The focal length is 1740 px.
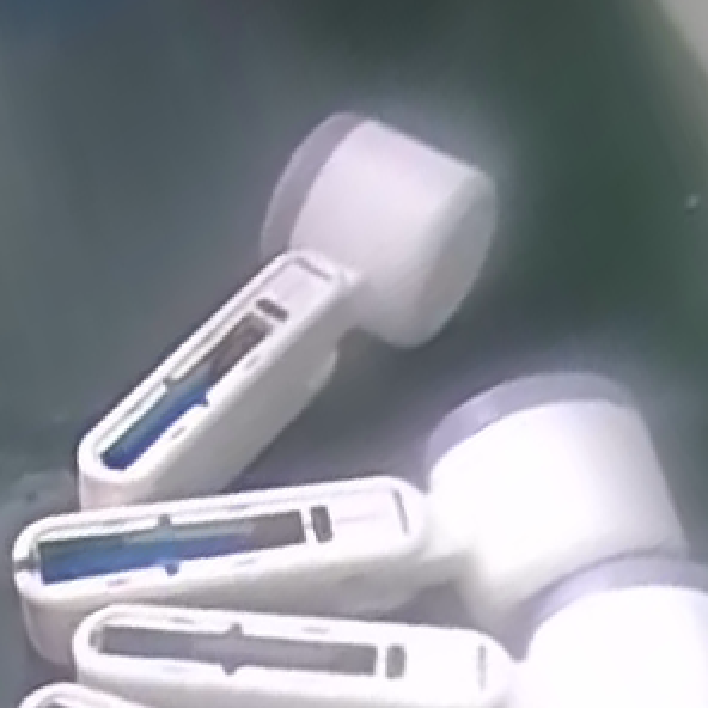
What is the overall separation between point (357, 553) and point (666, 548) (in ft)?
0.25

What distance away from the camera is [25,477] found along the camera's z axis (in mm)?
466

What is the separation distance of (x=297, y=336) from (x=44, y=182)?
146 millimetres

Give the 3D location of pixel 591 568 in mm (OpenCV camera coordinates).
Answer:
(57, 51, 418)

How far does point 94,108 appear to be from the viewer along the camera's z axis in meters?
0.60

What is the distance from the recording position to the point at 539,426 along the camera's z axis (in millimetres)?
428

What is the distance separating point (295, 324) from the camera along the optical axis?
467mm

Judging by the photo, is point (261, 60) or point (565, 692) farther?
point (261, 60)

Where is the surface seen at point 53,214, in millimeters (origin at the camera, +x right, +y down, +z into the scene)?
(-98, -46, 568)

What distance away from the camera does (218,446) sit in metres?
0.45

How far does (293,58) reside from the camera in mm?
652

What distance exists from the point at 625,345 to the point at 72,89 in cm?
20.9

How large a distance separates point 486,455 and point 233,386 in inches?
2.71

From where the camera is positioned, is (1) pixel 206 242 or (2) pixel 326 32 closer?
(1) pixel 206 242

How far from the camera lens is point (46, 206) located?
1.862 feet

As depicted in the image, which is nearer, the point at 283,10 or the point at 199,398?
the point at 199,398

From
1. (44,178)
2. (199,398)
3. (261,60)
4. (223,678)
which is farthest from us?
(261,60)

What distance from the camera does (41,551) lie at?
1.363ft

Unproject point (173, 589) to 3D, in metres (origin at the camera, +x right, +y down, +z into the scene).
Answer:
(-0.043, 0.057, 0.413)

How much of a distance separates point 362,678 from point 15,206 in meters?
0.23

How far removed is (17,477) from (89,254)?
117mm

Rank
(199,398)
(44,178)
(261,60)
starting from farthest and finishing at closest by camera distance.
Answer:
(261,60) > (44,178) > (199,398)

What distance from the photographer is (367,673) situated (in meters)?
0.40
